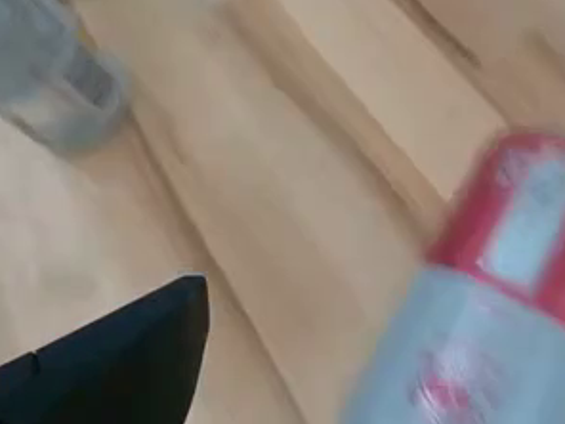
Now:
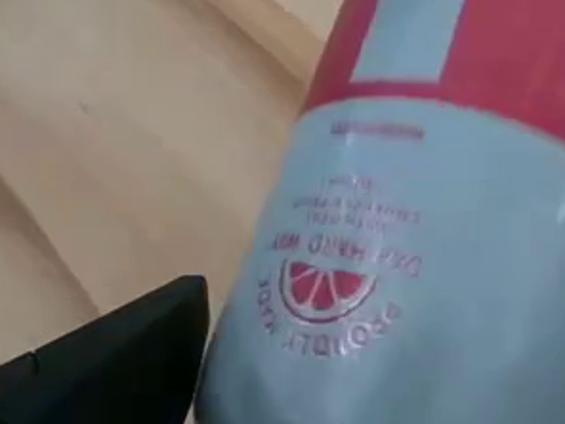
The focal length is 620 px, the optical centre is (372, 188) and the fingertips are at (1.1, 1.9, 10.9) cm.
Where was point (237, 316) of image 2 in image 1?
[383, 383]
